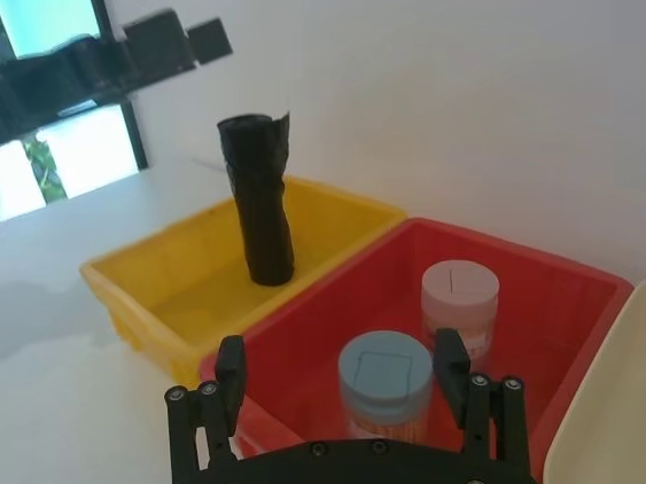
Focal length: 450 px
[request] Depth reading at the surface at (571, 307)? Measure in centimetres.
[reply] From where the picture was taken, the surface at (571, 307) is about 32.9 cm away.
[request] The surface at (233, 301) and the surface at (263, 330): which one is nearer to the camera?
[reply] Depth-wise, of the surface at (233, 301) and the surface at (263, 330), the nearer is the surface at (263, 330).
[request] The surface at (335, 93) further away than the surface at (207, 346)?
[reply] Yes
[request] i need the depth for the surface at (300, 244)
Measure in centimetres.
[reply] From the viewpoint of this photo, the surface at (300, 244) is 50.8 cm away.
